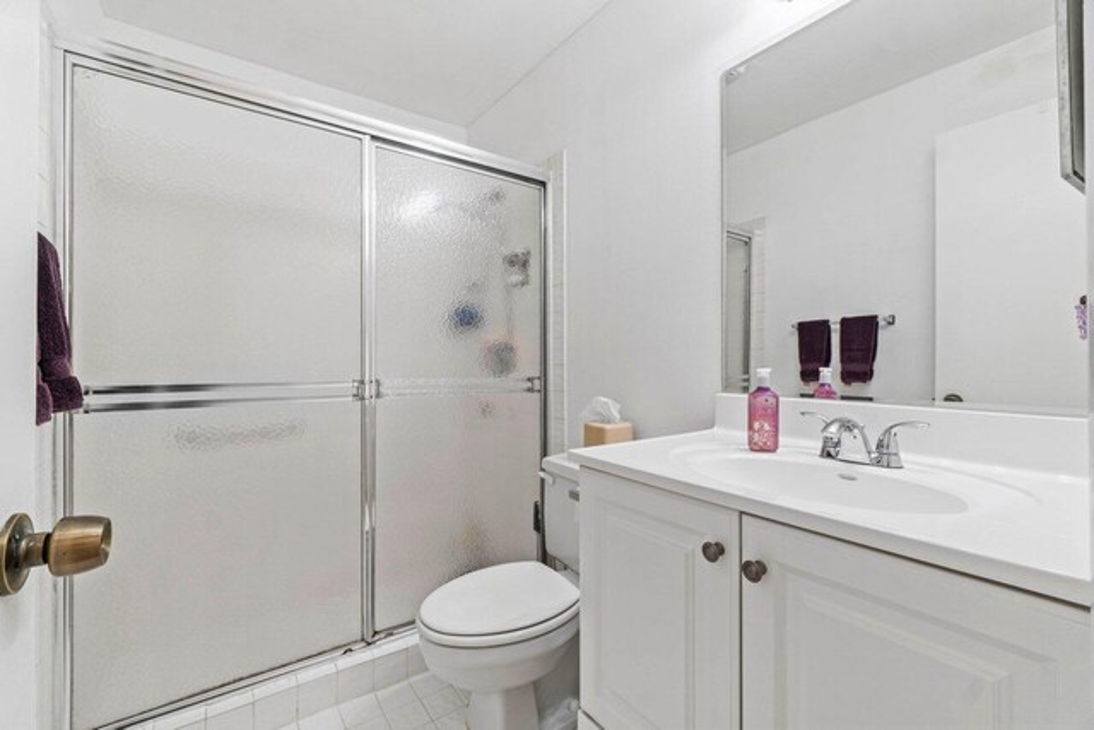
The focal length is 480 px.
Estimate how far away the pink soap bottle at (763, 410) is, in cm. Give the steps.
Opposite edges: (763, 367), (763, 452)
Actual size ≈ 19.7 cm
Size in pixels = 452 - 367 = 85 px
Distance = focal length × actual size / size in pixels = 480 × 19.7 / 85 = 111.2 cm
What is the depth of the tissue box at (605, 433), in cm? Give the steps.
Opposite edges: (583, 434), (634, 433)
Actual size ≈ 16.9 cm
Size in pixels = √((634 - 583)² + (434 - 433)²) = 51 px
Distance = focal length × actual size / size in pixels = 480 × 16.9 / 51 = 159.1 cm
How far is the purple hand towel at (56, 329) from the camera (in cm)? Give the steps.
Opposite edges: (42, 234), (41, 425)
Actual size ≈ 35.6 cm
Size in pixels = √((42 - 41)² + (425 - 234)²) = 191 px
Distance = focal length × actual size / size in pixels = 480 × 35.6 / 191 = 89.5 cm
